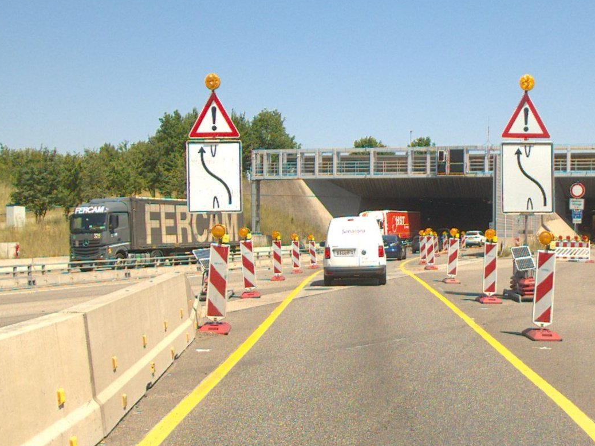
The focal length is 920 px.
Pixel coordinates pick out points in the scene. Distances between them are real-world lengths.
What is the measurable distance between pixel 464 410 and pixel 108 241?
149 feet

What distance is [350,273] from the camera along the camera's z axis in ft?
80.4

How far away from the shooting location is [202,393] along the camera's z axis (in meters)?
8.98

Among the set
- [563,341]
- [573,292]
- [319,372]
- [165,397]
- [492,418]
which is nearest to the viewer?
[492,418]

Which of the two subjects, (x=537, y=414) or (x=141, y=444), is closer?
(x=141, y=444)

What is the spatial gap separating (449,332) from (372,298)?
6789 mm

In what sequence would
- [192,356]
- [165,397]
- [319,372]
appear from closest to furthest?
[165,397]
[319,372]
[192,356]

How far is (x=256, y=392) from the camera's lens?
29.7 feet

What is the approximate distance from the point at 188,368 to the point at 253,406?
2270 millimetres

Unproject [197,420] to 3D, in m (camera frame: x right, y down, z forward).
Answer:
(-0.81, 1.54, 7.68)

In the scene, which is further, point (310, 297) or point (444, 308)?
point (310, 297)

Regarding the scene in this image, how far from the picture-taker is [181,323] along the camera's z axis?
1173 centimetres

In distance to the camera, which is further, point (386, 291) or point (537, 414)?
point (386, 291)

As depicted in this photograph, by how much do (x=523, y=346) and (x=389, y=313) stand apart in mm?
4717

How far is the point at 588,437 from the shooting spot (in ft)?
22.9

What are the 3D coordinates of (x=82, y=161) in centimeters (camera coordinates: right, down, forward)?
(-1784, -485, 7931)

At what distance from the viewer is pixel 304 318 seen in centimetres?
1634

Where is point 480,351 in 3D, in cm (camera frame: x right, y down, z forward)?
(242, 162, 1203)

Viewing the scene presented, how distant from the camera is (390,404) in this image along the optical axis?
8.30 meters

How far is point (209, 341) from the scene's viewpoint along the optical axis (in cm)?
1304

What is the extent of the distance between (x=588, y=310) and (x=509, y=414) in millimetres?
10947

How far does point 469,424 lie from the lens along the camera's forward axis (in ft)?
24.5

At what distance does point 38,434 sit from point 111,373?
72.2 inches
